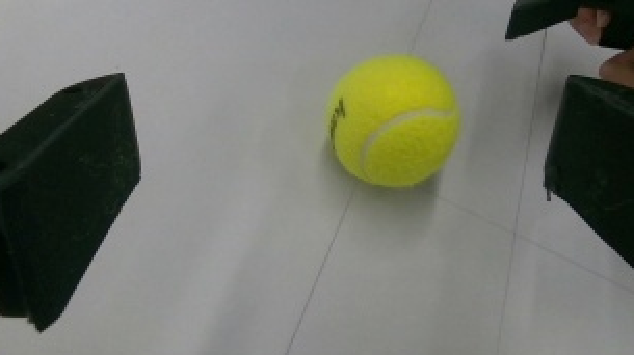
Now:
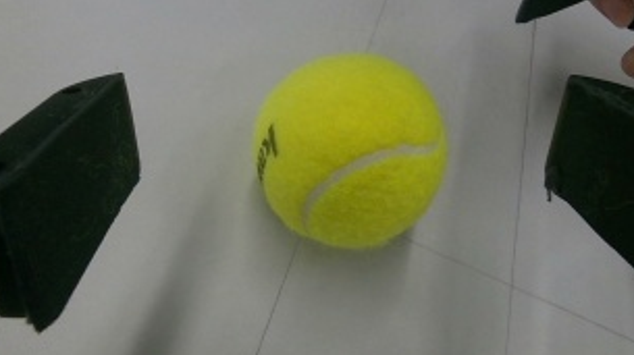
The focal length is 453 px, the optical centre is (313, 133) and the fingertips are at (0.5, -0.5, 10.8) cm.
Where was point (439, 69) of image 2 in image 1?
[461, 77]
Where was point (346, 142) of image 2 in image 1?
[390, 105]
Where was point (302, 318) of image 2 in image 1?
[357, 238]
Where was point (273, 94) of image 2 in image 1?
[341, 80]
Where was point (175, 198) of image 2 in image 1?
[269, 156]
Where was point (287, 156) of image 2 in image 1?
[352, 116]
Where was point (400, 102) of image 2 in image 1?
[425, 82]
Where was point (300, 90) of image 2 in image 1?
[360, 75]
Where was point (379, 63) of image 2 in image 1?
[413, 60]
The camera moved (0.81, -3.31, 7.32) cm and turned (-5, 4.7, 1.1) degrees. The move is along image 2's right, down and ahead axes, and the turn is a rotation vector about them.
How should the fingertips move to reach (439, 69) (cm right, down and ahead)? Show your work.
Match in image 1: (461, 77)
Lens distortion: small
With the camera's turn undone = (461, 77) rotated by (5, -4.7, -1.1) degrees = (421, 36)
Disparity in y = 36 − 69 = -33 px
Pixels from centre = 36 − 133 = -97 px
Depth = (focal length × move down − pixels from centre × move ahead) ÷ disparity = (453 × (-3.31) − (-97) × 7.32) ÷ (-33) = (-1499.43 − (-710.04)) ÷ (-33) = -789.39 ÷ (-33) = 23.9 cm
Right of the camera = (x − centre x) × depth ÷ focal length = (439 − 313) × 23.9 ÷ 453 = 6.6 cm
Down from the camera = (y − centre y) × depth ÷ focal length = (69 − 133) × 23.9 ÷ 453 = -3.4 cm
From the fingertips = (right, down, depth) − fingertips = (6.6, -3.4, 23.9) − (0.5, -0.5, 10.8) = (6.1, -2.9, 13.1) cm
Between the fingers? no
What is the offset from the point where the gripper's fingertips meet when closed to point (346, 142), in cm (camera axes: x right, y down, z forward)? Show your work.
Match in image 1: (390, 105)
Lens distortion: small
With the camera's turn undone = (390, 105) rotated by (5, -4.7, -1.1) degrees = (352, 64)
Disparity in y = 64 − 142 = -78 px
Pixels from centre = 64 − 133 = -69 px
Depth = (focal length × move down − pixels from centre × move ahead) ÷ disparity = (453 × (-3.31) − (-69) × 7.32) ÷ (-78) = (-1499.43 − (-505.08)) ÷ (-78) = -994.35 ÷ (-78) = 12.7 cm
Right of the camera = (x − centre x) × depth ÷ focal length = (346 − 313) × 12.7 ÷ 453 = 0.9 cm
Down from the camera = (y − centre y) × depth ÷ focal length = (142 − 133) × 12.7 ÷ 453 = 0.3 cm
From the fingertips = (right, down, depth) − fingertips = (0.9, 0.3, 12.7) − (0.5, -0.5, 10.8) = (0.4, 0.8, 1.9) cm
Between the fingers? no
